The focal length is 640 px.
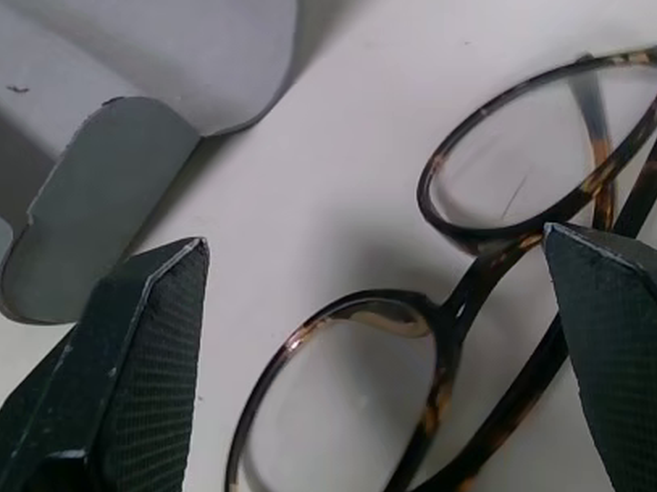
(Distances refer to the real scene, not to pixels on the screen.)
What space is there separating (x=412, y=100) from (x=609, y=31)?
4.9cm

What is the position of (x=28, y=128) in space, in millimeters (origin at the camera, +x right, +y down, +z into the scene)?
(-86, -34, 179)

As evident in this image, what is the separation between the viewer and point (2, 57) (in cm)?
19.9

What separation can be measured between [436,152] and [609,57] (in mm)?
45

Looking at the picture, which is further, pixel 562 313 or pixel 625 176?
pixel 625 176

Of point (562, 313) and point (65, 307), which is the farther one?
point (65, 307)

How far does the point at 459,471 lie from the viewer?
119 millimetres

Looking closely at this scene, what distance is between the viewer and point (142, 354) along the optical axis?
0.233 feet

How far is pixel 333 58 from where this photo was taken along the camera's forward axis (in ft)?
0.562

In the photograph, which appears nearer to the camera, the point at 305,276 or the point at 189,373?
the point at 189,373

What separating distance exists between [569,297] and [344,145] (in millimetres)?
76

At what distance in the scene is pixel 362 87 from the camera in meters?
0.164

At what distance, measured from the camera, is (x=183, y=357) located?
87 mm

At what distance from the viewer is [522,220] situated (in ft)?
0.452

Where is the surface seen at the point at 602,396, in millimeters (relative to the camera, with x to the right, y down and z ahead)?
(36, 20, 86)

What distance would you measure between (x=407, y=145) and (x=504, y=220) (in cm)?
3.0

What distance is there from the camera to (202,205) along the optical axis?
16.4 centimetres

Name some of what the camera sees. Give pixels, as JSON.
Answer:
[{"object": "glasses", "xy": [473, 286]}]
